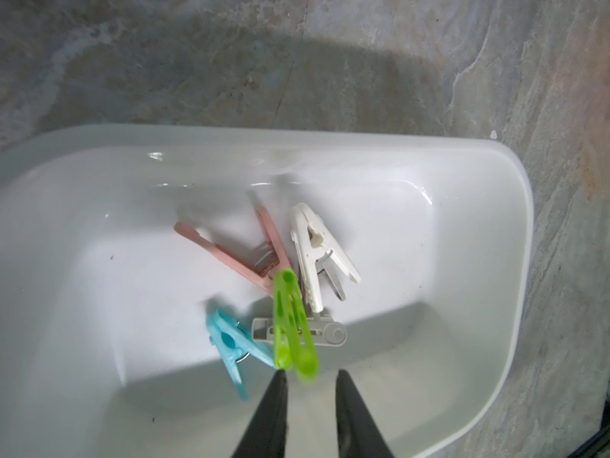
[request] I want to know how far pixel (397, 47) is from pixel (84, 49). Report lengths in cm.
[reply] About 17.5 centimeters
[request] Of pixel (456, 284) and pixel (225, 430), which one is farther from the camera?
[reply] Pixel (456, 284)
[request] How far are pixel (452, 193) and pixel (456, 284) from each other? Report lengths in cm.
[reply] About 7.0 centimeters
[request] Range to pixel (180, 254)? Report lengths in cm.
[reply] About 14.3 centimeters
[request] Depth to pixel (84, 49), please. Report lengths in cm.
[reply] About 11.9 centimeters
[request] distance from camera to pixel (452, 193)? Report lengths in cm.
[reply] About 17.8 centimeters
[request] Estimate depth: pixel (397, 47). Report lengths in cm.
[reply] About 17.3 centimeters
